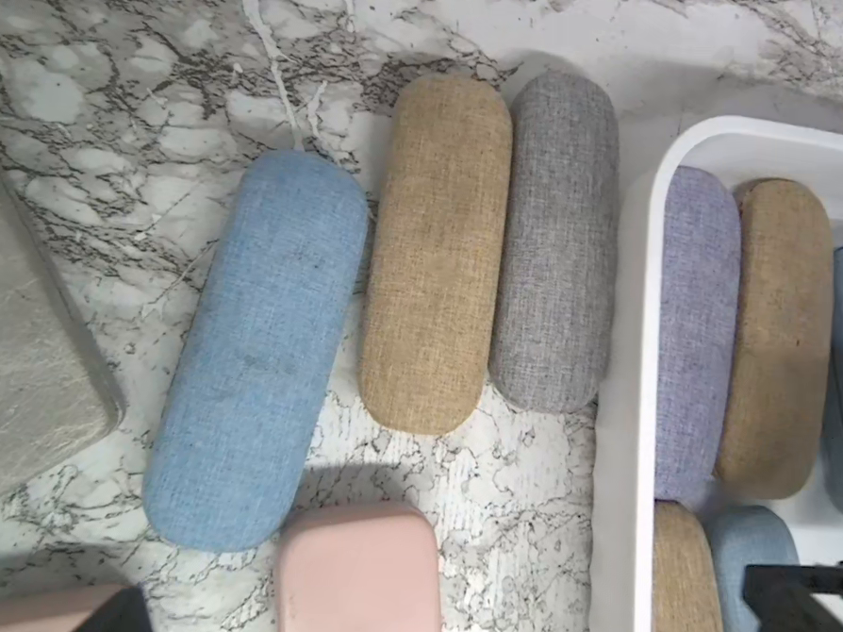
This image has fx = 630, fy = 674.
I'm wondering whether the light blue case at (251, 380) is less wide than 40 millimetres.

No.

